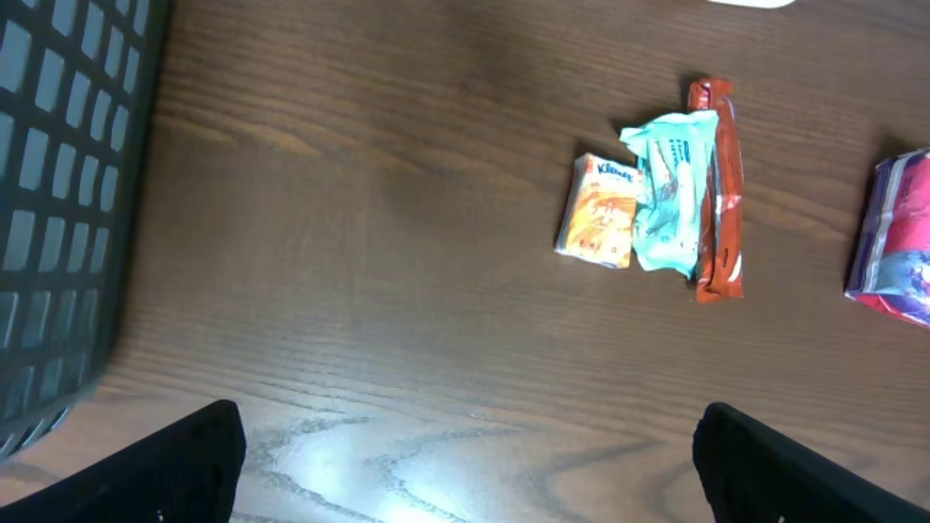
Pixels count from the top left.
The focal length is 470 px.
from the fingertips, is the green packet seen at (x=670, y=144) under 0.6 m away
Yes.
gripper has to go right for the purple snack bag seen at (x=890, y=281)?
Yes.
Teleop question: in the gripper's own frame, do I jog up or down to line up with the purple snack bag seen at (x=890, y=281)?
Down.
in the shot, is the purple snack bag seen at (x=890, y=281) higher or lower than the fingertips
Higher.
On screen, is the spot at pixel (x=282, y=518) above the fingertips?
No.
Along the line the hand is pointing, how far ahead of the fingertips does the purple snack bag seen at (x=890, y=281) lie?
0.235 m.
